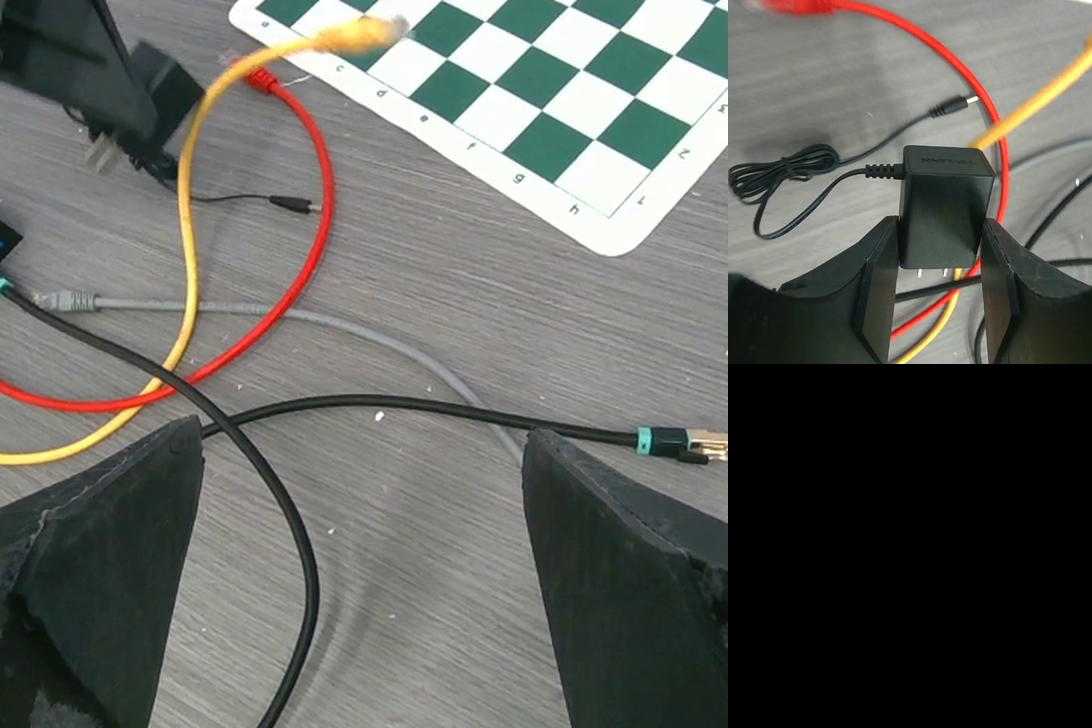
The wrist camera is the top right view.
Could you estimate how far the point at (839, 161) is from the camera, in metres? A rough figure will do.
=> Maybe 0.22 metres.
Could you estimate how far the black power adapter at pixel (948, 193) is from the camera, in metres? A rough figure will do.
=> Maybe 0.12 metres.
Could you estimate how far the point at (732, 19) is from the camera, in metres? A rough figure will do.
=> Maybe 0.18 metres.
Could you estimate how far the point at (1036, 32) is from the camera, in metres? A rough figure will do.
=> Maybe 0.22 metres.
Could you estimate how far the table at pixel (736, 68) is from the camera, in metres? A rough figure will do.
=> Maybe 0.19 metres.
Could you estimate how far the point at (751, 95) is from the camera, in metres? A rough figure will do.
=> Maybe 0.20 metres.
